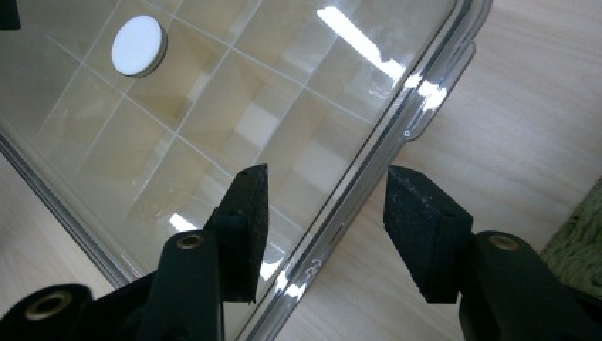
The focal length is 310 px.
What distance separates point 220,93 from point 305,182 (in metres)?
0.081

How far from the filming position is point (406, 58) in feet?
0.652

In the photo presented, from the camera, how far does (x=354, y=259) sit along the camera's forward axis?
19.2cm

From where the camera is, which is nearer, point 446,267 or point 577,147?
point 446,267

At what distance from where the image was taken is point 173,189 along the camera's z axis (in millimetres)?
218

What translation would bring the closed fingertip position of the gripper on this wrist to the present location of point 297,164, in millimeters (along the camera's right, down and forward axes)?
(-11, -11, 99)

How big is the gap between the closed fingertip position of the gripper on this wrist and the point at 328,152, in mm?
96

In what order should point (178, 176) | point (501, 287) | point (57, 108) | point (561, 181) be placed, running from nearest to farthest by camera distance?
point (501, 287)
point (561, 181)
point (178, 176)
point (57, 108)

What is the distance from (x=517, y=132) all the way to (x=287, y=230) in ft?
0.489

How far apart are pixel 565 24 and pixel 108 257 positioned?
11.03 inches

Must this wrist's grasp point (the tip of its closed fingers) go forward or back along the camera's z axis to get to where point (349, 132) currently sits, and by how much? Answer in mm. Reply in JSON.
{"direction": "forward", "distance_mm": 92}

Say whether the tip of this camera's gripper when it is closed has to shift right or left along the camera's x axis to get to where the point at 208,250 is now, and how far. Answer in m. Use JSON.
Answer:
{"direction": "left", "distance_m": 0.029}

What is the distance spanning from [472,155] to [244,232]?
0.159m

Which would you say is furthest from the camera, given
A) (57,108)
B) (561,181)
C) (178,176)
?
(57,108)

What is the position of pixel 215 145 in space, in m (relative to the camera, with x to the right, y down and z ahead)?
(-0.063, -0.018, 0.230)

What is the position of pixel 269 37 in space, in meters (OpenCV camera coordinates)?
(-0.021, -0.091, 0.211)

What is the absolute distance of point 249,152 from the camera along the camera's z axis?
0.225 meters

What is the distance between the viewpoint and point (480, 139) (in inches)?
7.09

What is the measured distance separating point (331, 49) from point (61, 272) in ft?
0.967

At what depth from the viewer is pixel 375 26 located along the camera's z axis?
20.8cm

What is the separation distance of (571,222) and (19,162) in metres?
0.313

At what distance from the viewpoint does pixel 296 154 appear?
21.3 centimetres

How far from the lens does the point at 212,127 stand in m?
0.215

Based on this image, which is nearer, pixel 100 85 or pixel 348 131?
pixel 348 131

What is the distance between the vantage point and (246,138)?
227 mm

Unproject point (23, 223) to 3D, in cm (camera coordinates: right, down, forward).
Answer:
(-26.9, 5.2, 29.7)

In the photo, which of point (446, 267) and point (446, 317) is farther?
point (446, 317)
